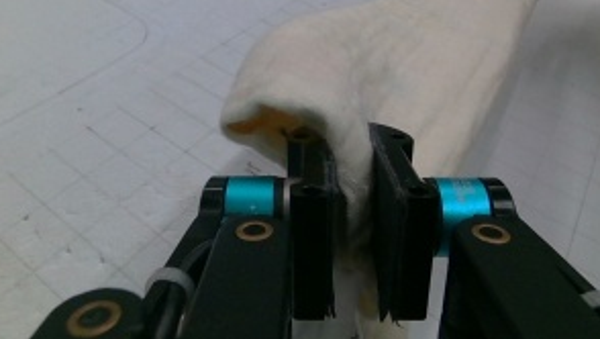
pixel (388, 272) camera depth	86mm.
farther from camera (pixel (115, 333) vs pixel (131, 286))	Pixel (131, 286).
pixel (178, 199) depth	196mm.
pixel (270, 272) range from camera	62mm.
